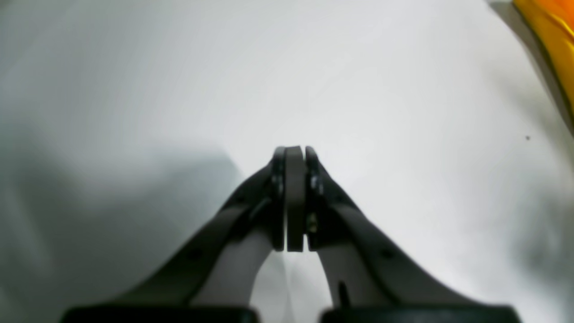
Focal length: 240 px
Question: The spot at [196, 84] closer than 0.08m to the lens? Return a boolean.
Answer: false

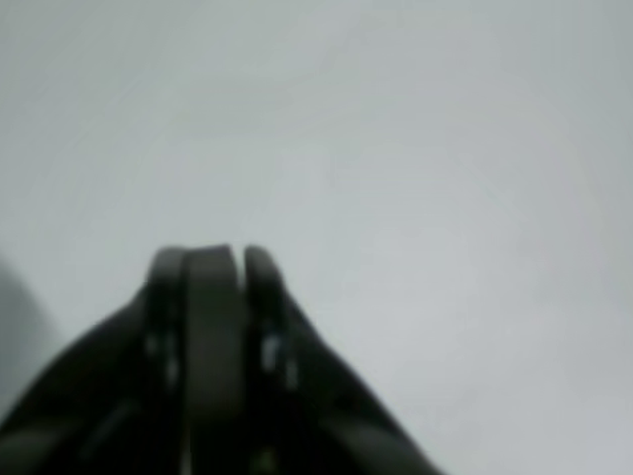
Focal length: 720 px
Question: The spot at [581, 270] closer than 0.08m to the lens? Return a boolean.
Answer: false

